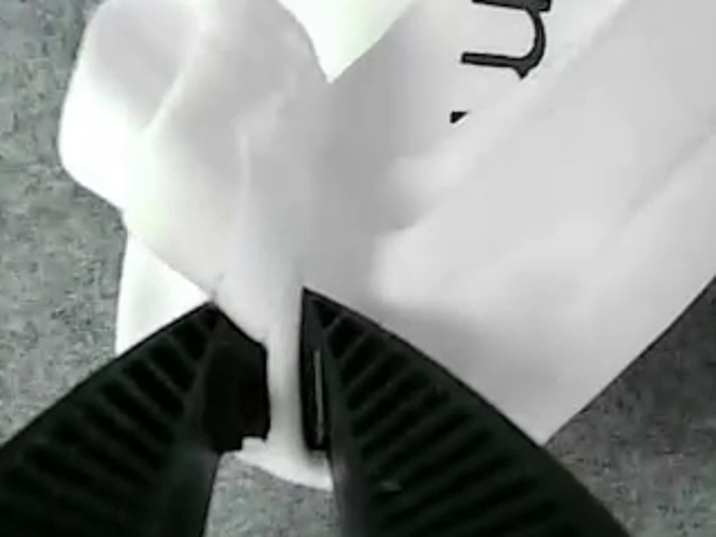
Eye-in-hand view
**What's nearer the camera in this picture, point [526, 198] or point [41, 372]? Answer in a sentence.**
When point [526, 198] and point [41, 372] are compared by distance to the camera, the closer is point [526, 198].

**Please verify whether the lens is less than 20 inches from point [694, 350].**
Yes.

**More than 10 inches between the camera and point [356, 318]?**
No.

